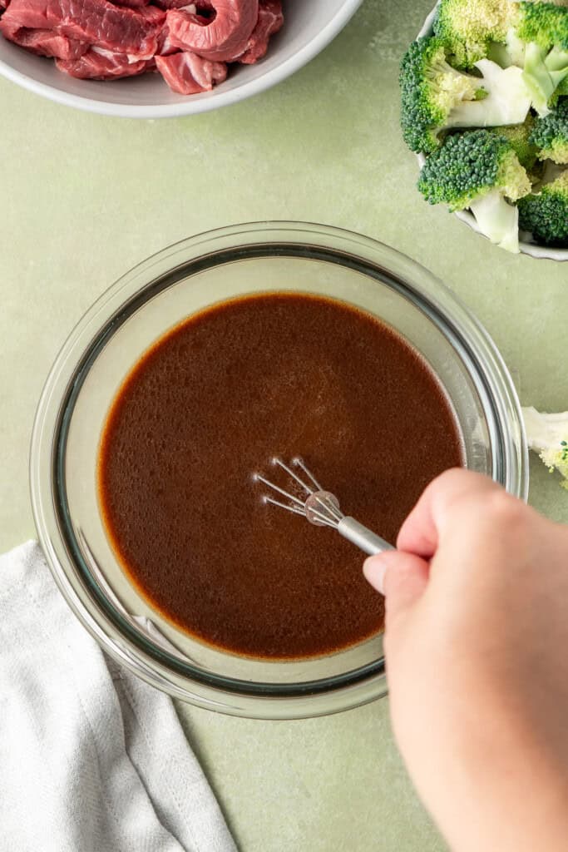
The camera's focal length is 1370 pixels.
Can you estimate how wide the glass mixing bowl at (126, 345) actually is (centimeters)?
Approximately 21.9cm

